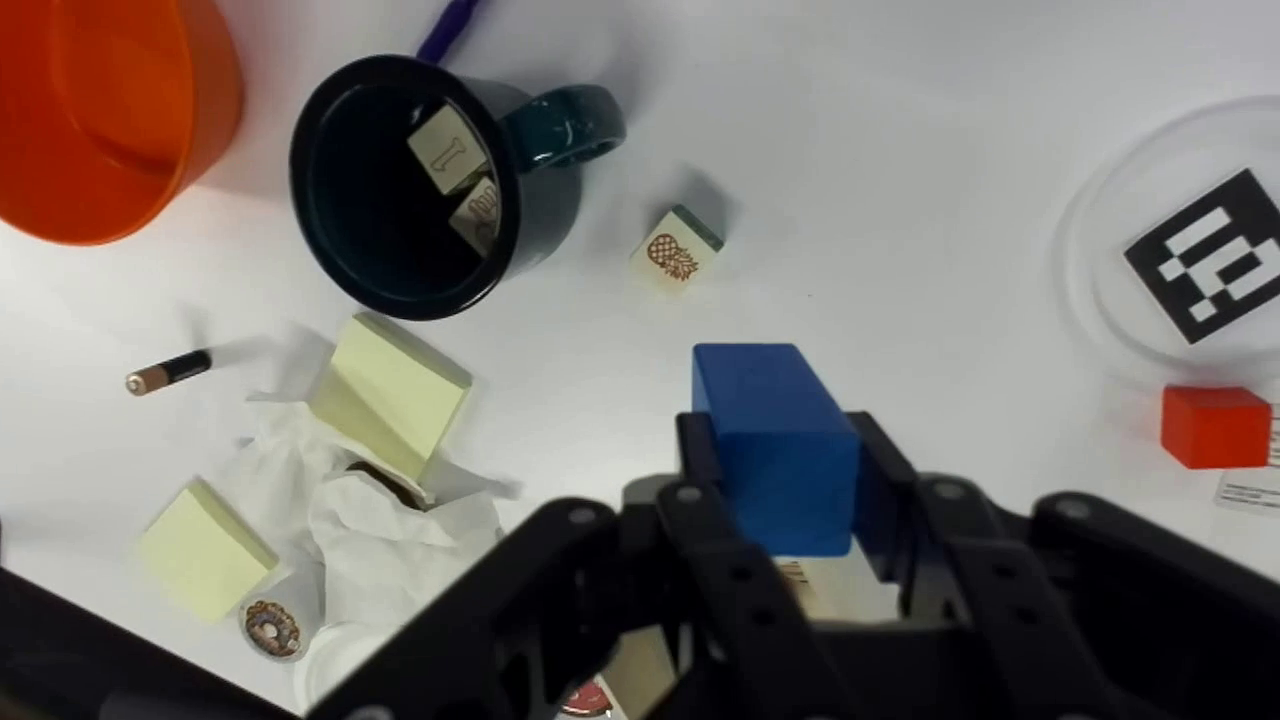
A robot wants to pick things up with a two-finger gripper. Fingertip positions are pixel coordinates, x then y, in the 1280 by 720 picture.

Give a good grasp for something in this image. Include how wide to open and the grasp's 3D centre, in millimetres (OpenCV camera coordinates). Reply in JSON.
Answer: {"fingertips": [[165, 342], [193, 393]], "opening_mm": 34, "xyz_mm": [-282, 2, 443]}

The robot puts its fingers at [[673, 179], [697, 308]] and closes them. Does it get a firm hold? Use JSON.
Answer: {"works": true}

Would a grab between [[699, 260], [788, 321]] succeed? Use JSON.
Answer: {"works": false, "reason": "finger_hits_object"}

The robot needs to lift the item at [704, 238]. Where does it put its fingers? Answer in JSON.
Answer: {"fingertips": [[641, 214], [717, 285]]}

